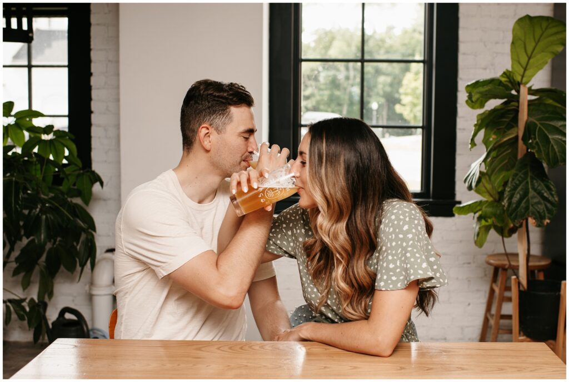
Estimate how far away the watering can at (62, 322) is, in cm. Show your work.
Edges: (45, 322), (87, 323)
Actual size ~ 21.1 cm
Apparent size = sqrt((87 - 45)**2 + (323 - 322)**2) = 42 px
Focal length ~ 560 px
Depth = focal length * actual size / apparent size = 560 * 21.1 / 42 = 281.3 cm
